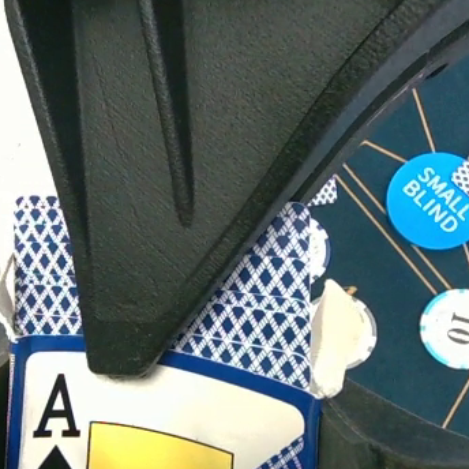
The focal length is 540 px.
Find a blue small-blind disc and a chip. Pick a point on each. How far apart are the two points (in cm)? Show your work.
Blue small-blind disc: pixel (432, 213), depth ~ 27.2 cm
Chip: pixel (462, 329), depth ~ 26.7 cm
Difference across the image ~ 6.0 cm
Depth difference = 27.2 - 26.7 = 0.5 cm
Straight-line distance = sqrt(difference across the image**2 + depth difference**2) = sqrt(6.0**2 + 0.5**2) = 6.0 cm
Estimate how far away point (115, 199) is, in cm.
9.5
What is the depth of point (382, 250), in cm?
28.0
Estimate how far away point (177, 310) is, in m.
0.092
